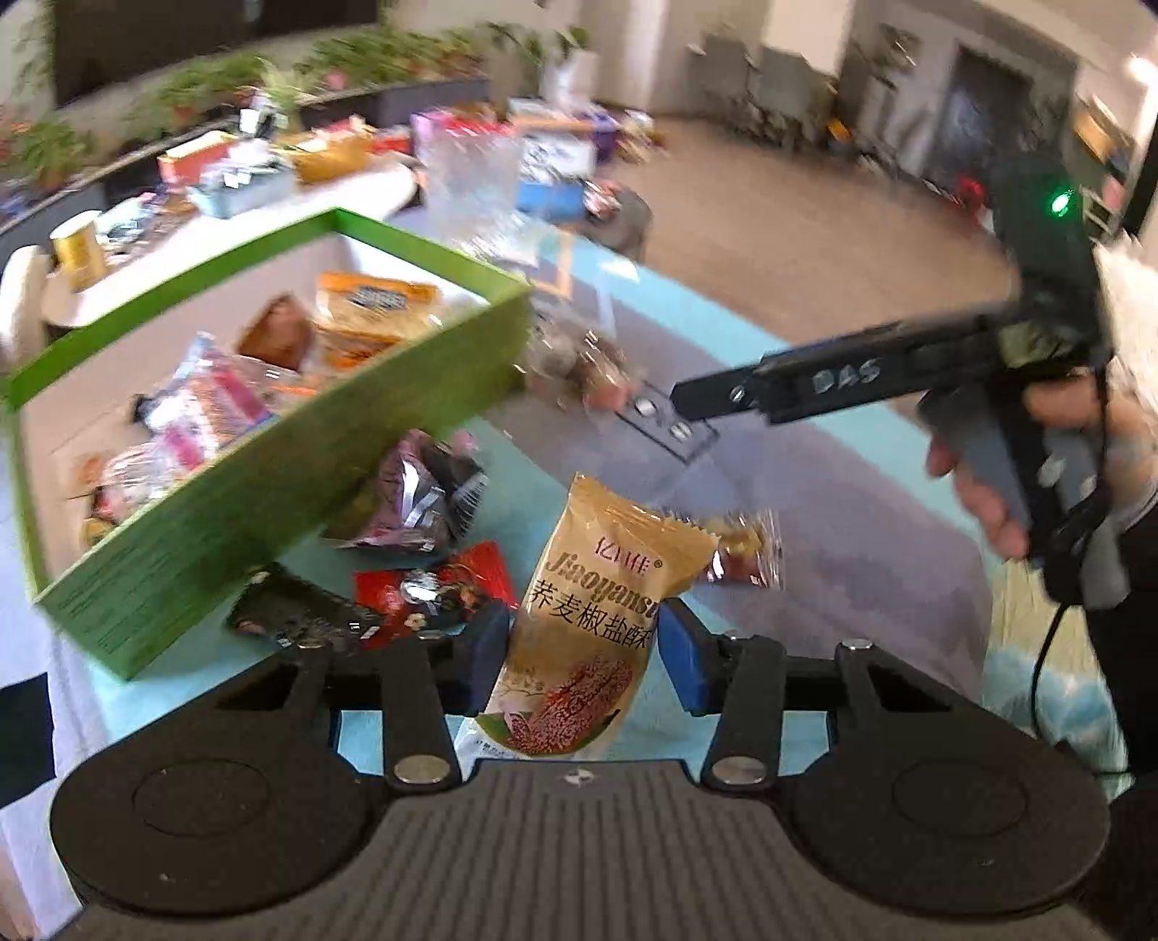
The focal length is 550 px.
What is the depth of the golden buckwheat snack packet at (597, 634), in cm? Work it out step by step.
Actual span ≈ 3.4 cm
Edges: (522, 601), (648, 657)
Span in the image = √((648 - 522)² + (657 - 601)²) = 138 px
Distance from the camera = focal length × actual span / span in the image = 550 × 3.4 / 138 = 13.6 cm
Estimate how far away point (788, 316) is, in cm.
158.8
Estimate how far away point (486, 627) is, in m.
0.116
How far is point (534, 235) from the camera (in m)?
0.463
